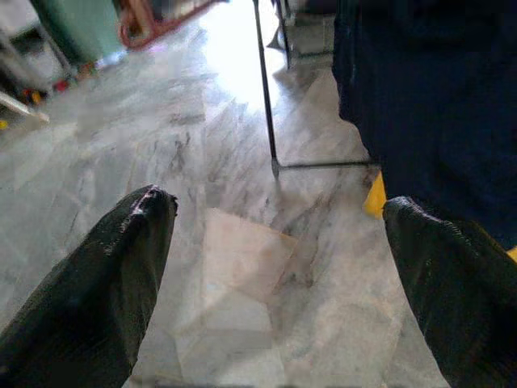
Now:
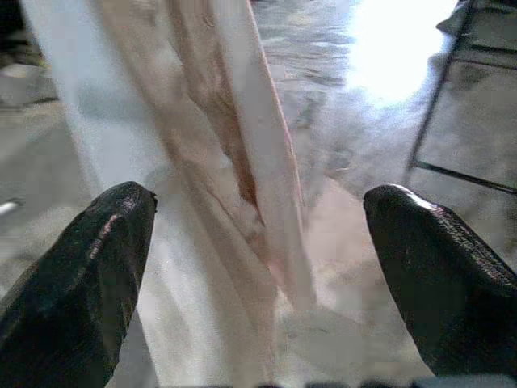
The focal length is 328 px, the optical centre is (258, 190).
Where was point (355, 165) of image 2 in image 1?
[230, 188]
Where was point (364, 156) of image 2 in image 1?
[237, 177]
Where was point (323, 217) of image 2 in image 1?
[215, 246]
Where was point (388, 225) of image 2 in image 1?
on the gripper
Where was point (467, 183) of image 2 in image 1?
[325, 170]
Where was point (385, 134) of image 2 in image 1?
[250, 151]
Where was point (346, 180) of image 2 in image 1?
[227, 204]
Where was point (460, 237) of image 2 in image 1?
on the gripper
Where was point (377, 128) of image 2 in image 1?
[242, 148]
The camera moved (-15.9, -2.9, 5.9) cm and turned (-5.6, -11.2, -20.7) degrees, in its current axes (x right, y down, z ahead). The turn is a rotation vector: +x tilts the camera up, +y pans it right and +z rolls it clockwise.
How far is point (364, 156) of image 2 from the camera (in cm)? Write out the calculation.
In image 1: (237, 177)
Lens distortion: small
Without the rotation = (237, 177) rotated by (5.6, 11.2, 20.7) degrees = (312, 150)
Parallax in x = 312 - 364 = -52 px
Pixels from centre = 312 - 258 = 54 px
Depth = (focal length * move right - pixels from centre * move ahead) / parallax = (328 * (-15.9) - 54 * 5.9) / (-52) = (-5215.2 - 318.6) / (-52) = -5533.8 / (-52) = 106.4 cm
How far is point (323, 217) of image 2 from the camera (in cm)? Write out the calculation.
In image 1: (215, 246)
Lens distortion: small
Without the rotation = (215, 246) rotated by (5.6, 11.2, 20.7) degrees = (267, 207)
Parallax in x = 267 - 323 = -56 px
Pixels from centre = 267 - 258 = 9 px
Depth = (focal length * move right - pixels from centre * move ahead) / parallax = (328 * (-15.9) - 9 * 5.9) / (-56) = (-5215.2 - 53.1) / (-56) = -5268.3 / (-56) = 94.1 cm
